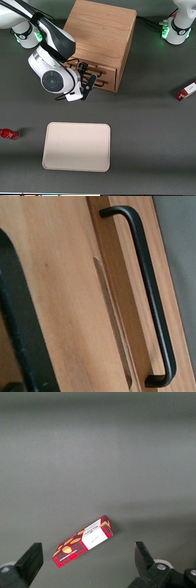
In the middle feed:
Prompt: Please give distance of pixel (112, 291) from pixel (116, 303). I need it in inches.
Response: 0.4 in

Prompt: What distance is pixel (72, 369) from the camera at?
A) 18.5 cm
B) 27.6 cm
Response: A) 18.5 cm

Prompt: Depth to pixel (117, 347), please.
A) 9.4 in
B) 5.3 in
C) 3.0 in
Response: A) 9.4 in

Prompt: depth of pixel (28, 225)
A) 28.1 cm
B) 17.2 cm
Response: B) 17.2 cm

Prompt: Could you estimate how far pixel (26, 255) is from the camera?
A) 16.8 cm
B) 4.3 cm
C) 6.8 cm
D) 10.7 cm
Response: A) 16.8 cm

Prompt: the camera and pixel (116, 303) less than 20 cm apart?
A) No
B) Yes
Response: A) No

